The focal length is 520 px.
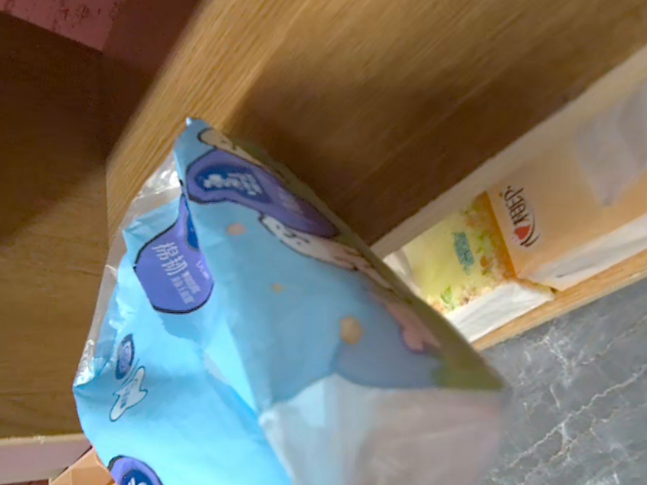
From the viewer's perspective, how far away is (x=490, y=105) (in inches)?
5.09

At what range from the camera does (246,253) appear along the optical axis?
11.5 cm

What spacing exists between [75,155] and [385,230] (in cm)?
27.0

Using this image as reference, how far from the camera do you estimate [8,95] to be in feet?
1.10

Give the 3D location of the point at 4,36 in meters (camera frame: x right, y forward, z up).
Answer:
(-0.206, 0.355, 0.123)

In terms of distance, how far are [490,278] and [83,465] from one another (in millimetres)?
539

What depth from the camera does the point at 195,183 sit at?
0.440ft

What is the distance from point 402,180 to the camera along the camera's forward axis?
14.8 centimetres

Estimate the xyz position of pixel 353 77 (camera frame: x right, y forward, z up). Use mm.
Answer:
(10, 171, 49)

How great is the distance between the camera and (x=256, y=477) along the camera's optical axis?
0.12 m

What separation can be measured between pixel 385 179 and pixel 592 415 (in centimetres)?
18.5

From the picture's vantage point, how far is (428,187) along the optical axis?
140 mm

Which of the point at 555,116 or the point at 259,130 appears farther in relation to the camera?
the point at 259,130

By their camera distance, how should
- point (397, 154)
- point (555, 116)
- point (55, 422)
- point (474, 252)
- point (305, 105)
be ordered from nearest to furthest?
1. point (555, 116)
2. point (397, 154)
3. point (305, 105)
4. point (474, 252)
5. point (55, 422)

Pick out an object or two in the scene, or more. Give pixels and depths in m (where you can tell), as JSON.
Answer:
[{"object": "orange pack", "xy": [602, 174], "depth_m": 0.199}, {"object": "light-wood shelf", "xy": [413, 1], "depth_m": 0.156}, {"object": "yellowish pack", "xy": [459, 248], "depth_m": 0.245}, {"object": "light blue tissue pack", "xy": [223, 349]}]

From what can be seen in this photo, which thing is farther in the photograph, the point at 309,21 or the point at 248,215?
the point at 309,21

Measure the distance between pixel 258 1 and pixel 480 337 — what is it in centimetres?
19.2

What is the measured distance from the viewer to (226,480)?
0.420 ft
